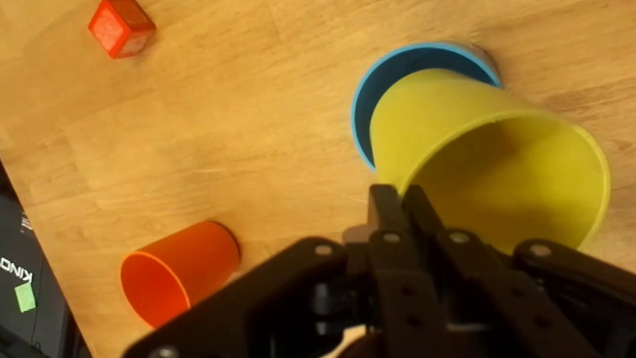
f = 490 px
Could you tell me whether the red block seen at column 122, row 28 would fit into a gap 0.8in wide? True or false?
False
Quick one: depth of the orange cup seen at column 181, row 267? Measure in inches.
15.0in
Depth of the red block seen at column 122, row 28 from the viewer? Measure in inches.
15.3in
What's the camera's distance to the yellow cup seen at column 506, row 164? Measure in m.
0.205m
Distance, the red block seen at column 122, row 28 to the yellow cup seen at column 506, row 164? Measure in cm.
31.4cm
